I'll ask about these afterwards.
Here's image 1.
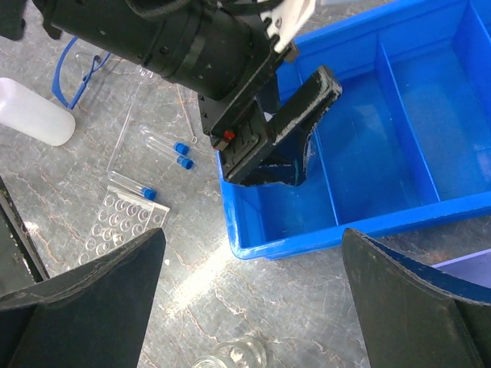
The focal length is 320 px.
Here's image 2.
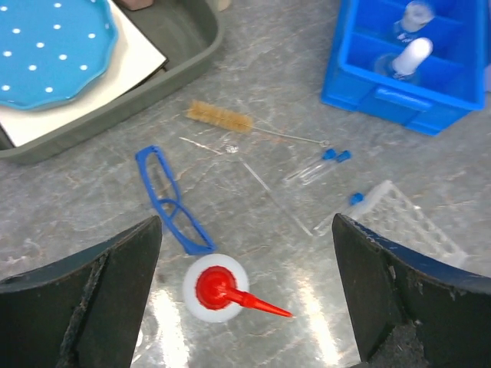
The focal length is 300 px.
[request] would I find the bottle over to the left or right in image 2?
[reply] right
